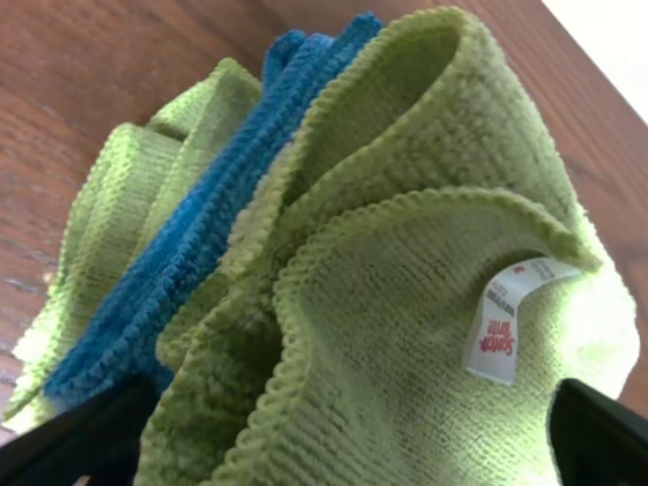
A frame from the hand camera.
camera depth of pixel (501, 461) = 11cm
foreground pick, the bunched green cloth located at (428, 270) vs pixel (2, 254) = the bunched green cloth located at (428, 270)
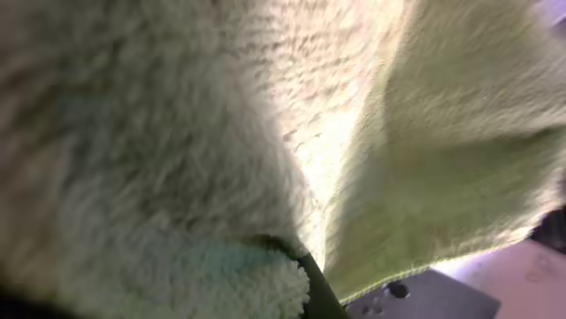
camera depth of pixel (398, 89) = 14cm
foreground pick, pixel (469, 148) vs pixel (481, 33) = pixel (481, 33)
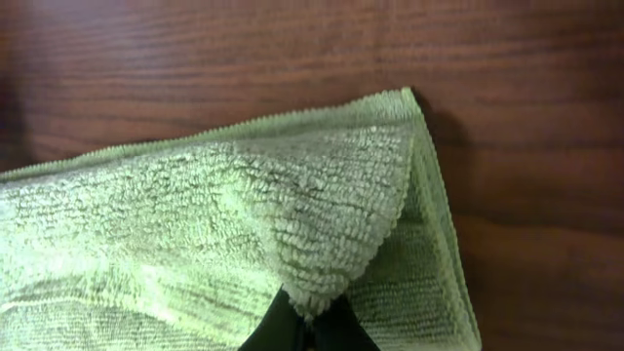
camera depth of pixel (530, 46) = 12cm
